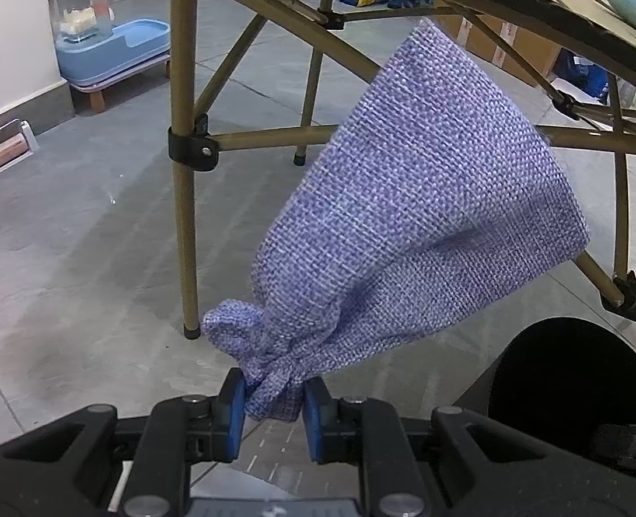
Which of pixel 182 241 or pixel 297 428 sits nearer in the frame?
pixel 182 241

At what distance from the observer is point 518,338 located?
307 mm

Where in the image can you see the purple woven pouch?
[413,227]

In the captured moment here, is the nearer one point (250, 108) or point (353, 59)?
point (353, 59)

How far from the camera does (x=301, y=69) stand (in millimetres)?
1135

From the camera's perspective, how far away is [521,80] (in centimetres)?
144.3

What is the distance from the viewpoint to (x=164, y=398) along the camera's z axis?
0.500 meters

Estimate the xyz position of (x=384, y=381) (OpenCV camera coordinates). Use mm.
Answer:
(92, 164, 566)

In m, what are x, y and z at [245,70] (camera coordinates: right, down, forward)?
(-0.186, -0.511, 1.092)

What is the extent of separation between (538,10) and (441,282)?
0.130 m

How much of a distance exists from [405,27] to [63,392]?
5.661ft

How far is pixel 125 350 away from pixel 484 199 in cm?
53.4

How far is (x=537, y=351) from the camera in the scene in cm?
34.5

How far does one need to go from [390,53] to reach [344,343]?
141.9 cm

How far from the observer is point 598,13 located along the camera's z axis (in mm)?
196

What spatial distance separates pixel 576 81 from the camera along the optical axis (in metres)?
1.571

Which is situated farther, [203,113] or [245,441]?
[245,441]

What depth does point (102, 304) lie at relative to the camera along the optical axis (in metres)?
0.568

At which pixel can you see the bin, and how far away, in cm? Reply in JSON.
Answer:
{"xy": [576, 391], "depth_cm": 36.4}
